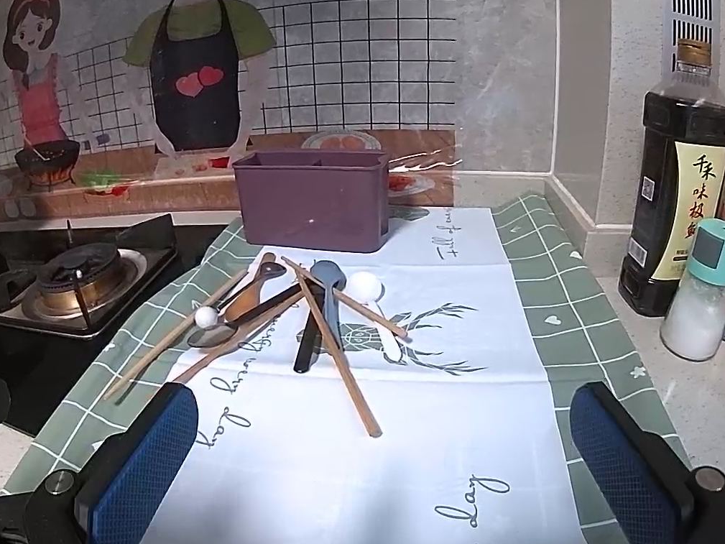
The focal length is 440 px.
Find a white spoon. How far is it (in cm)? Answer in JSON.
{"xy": [364, 288], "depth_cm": 44.2}
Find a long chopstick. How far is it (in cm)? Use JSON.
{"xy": [328, 337], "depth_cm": 36.1}
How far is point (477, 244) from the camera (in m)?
0.538
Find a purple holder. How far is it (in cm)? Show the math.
Location: (324, 200)
Endpoints: (239, 198), (387, 202)
Span in pixels = √((387 − 239)² + (202 − 198)²) = 148 px
Actual span ≈ 18.3 cm
Distance from the camera = focal length × actual span / span in pixels = 440 × 18.3 / 148 = 54.4 cm
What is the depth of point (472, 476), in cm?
24.4
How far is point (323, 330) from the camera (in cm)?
37.0
